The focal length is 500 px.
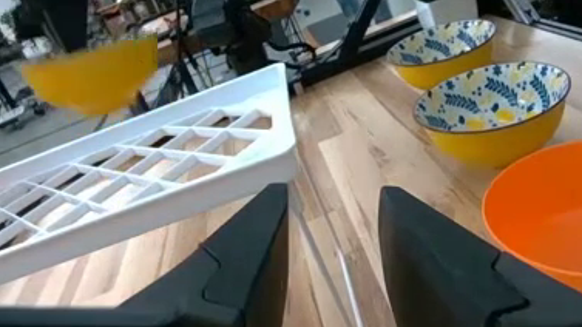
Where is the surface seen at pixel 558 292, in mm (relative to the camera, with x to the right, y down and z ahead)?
(34, 16, 65)

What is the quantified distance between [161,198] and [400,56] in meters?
0.448

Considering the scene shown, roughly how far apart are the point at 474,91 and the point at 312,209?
0.609ft

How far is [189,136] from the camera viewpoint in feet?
0.963

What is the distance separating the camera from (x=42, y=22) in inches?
17.22

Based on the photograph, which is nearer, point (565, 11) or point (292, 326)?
point (292, 326)

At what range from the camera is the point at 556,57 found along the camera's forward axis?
538 millimetres

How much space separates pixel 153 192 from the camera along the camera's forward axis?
0.231 m

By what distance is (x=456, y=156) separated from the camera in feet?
1.350

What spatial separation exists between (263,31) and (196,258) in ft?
2.300

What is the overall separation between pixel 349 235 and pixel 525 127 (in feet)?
0.517

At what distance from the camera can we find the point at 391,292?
3.85 inches

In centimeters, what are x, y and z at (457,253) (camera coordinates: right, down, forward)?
(2.5, 1.3, 7.6)

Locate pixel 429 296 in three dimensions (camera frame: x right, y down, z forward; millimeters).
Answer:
(22, 21, 79)

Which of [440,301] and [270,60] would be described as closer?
[440,301]

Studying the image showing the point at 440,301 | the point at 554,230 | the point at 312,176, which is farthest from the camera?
the point at 312,176

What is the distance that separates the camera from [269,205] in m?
0.094

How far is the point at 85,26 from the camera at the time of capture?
448 mm

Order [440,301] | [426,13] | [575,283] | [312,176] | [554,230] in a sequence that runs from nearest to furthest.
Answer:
[440,301] < [575,283] < [554,230] < [312,176] < [426,13]

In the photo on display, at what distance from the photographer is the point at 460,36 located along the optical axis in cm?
58.3

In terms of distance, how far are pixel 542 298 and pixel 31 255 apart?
0.227m

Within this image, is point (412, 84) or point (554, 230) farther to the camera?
point (412, 84)
